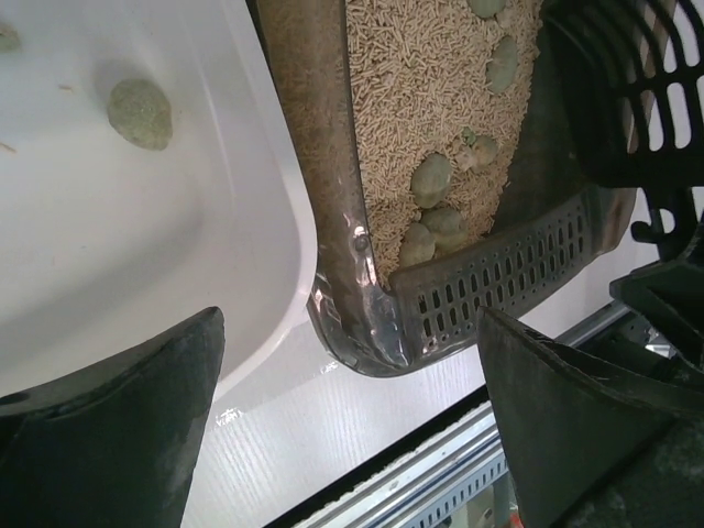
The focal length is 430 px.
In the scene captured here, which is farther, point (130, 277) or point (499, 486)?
point (499, 486)

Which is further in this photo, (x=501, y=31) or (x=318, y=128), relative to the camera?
(x=501, y=31)

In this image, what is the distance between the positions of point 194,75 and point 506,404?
203 millimetres

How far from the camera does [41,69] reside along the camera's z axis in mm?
179

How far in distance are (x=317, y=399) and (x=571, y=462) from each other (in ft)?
0.831

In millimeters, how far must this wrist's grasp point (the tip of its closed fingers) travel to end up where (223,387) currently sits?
78

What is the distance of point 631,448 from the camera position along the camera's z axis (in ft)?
0.217

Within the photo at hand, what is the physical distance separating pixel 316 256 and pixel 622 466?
5.45 inches

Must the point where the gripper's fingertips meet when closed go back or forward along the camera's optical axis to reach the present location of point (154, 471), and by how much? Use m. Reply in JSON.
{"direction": "back", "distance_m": 0.051}

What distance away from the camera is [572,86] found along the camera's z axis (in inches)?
11.45

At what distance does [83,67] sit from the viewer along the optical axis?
186 millimetres

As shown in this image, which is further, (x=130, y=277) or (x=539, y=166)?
(x=539, y=166)

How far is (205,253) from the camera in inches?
9.41

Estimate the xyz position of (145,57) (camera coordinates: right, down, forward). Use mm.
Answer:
(-97, -96, 196)

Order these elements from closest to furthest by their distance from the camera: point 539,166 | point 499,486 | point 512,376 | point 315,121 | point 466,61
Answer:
point 512,376 → point 315,121 → point 466,61 → point 539,166 → point 499,486

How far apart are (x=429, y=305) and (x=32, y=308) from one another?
0.203 meters

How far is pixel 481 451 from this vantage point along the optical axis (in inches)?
18.12

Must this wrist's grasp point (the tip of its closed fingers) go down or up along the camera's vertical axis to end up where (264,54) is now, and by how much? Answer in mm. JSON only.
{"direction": "up", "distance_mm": 100}

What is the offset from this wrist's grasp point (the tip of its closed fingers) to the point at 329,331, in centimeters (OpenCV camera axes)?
(-1.2, 1.7, 8.2)

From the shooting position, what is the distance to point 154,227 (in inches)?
8.69

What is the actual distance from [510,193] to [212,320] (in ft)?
0.894

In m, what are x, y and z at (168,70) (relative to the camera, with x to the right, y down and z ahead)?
(-0.090, -0.093, 0.205)

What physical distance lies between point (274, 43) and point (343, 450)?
30.5 centimetres

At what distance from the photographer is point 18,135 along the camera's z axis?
0.598ft

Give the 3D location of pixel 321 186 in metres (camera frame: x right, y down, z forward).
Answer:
(-0.014, -0.033, 0.183)

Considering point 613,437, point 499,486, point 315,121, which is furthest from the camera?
point 499,486

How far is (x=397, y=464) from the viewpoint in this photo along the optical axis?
394 millimetres
